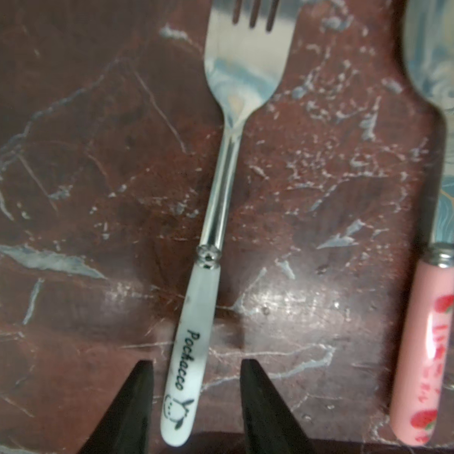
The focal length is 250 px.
Q: in the tool frame, how should the end effector translate to align with the fork @ (x=220, y=196)?
1. right by 0.3 inches, down by 2.3 inches
2. right by 0.3 inches, up by 2.3 inches
Answer: 2
Along the tool's pointing axis, how far past the tip is the fork @ (x=220, y=196)?
1. 0.6 inches
2. 1.1 inches
3. 1.9 inches
Answer: 1
offset fingertips→the spoon @ (x=423, y=353), gripper frame, all three axes
1. left by 3.3 inches, up by 0.3 inches, forward by 0.0 inches
2. right by 3.3 inches, up by 0.3 inches, forward by 0.0 inches
Answer: 2
